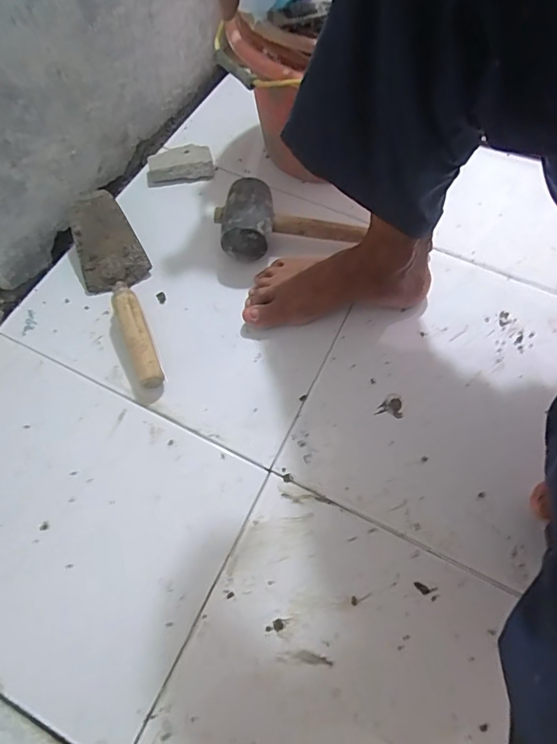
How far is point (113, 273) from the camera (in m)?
0.580
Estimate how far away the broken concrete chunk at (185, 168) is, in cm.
73.1
